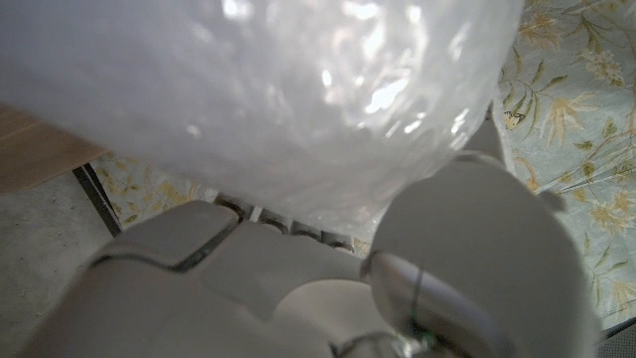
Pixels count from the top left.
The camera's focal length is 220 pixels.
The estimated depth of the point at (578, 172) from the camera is 49.4 cm.
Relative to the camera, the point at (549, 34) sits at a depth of 47.8 cm.
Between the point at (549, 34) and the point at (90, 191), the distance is 115.4 cm.
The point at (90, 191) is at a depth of 58.5 cm.
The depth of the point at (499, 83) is 47.4 cm.
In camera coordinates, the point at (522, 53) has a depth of 47.6 cm.
